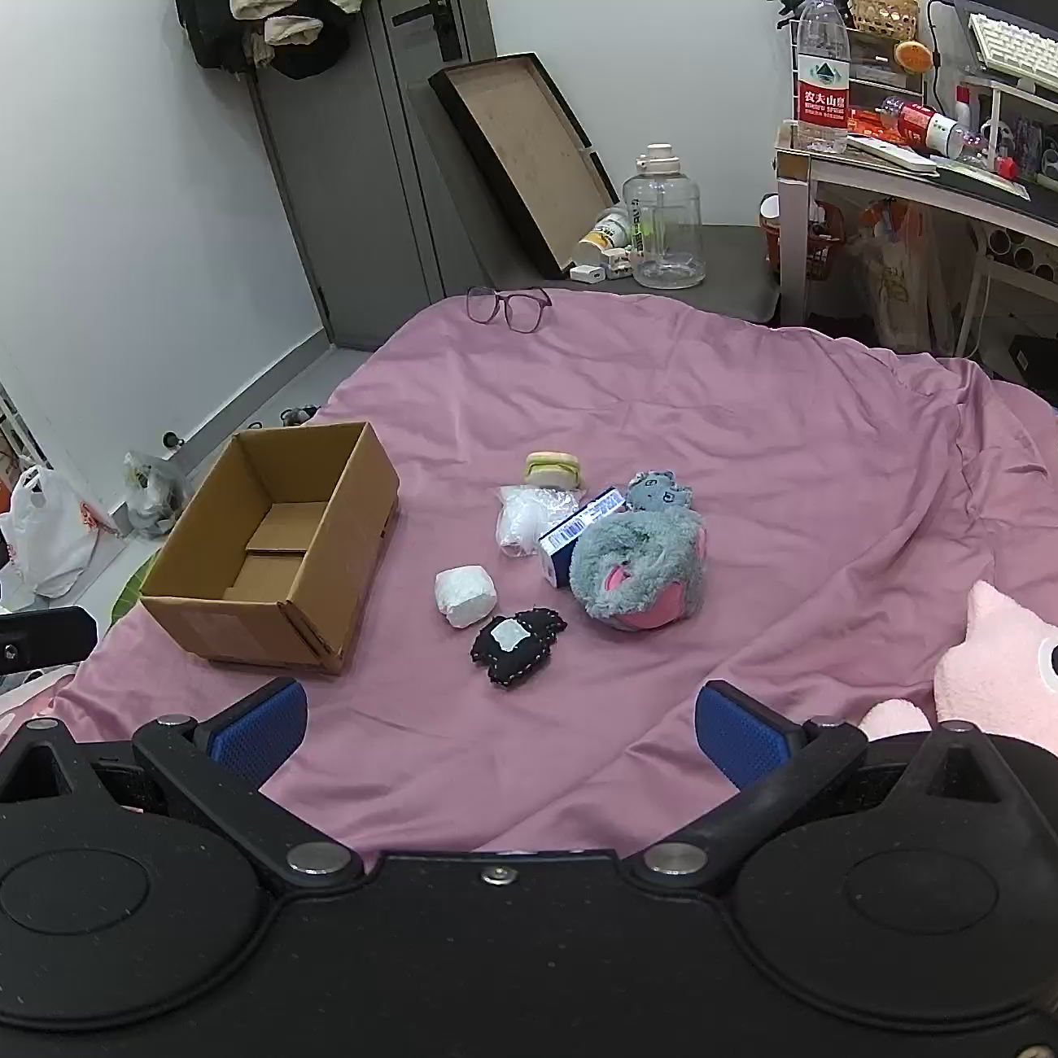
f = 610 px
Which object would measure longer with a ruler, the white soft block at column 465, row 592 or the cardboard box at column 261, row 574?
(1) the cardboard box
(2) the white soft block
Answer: 1
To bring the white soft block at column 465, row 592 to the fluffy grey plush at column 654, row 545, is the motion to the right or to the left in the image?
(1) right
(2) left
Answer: 1
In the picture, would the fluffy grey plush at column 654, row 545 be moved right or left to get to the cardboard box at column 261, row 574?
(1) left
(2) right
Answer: 1
